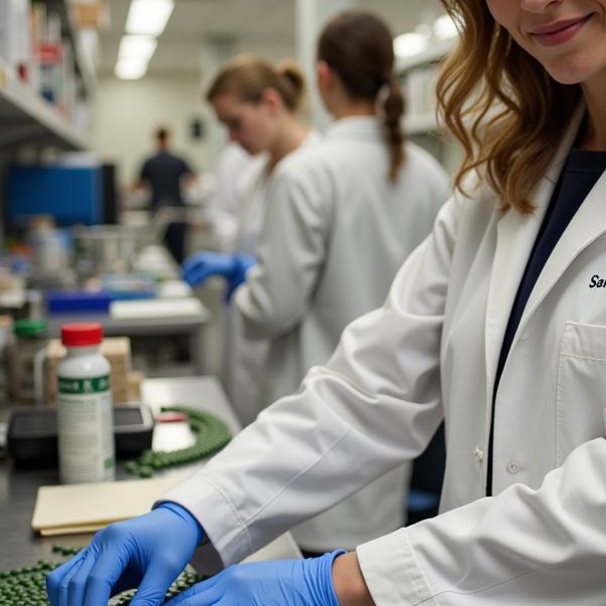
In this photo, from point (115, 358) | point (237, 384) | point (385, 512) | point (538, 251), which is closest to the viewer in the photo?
point (538, 251)

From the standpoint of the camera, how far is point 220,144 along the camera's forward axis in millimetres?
12460

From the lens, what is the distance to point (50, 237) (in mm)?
4039

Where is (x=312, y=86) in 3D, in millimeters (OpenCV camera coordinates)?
(58, -1391, 6350)

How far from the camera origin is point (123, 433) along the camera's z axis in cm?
159

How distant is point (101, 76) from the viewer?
14.9 metres

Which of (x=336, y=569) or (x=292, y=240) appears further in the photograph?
(x=292, y=240)

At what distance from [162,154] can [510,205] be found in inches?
379

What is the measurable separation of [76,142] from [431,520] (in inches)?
137

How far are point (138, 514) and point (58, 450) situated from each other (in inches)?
11.7

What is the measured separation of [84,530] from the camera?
1297 mm

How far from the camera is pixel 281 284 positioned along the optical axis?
2.43m

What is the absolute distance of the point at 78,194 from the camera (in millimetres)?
4988

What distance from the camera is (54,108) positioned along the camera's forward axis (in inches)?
120

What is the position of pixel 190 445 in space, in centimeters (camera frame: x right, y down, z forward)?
(-18, 23, 167)

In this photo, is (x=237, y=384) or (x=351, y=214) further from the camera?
(x=237, y=384)

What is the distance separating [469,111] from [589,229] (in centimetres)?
36

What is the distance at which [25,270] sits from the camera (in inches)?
152

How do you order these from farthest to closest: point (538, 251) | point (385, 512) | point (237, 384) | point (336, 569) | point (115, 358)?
point (237, 384)
point (385, 512)
point (115, 358)
point (538, 251)
point (336, 569)

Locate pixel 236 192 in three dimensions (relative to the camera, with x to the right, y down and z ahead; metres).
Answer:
(-0.42, -0.70, 6.32)

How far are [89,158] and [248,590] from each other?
4.85m

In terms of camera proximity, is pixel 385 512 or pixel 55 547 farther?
pixel 385 512

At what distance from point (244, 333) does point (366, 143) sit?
0.58 m
